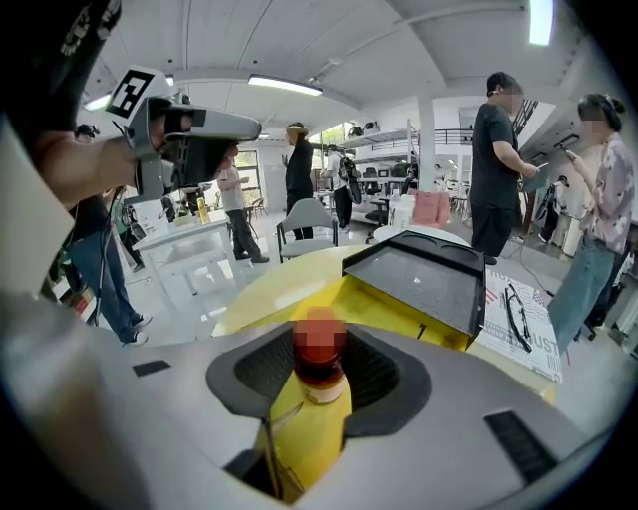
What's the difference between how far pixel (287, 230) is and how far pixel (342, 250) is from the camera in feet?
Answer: Approximately 3.0 ft.
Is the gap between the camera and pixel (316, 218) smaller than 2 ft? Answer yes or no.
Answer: No.
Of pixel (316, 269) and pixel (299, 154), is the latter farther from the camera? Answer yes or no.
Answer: Yes.
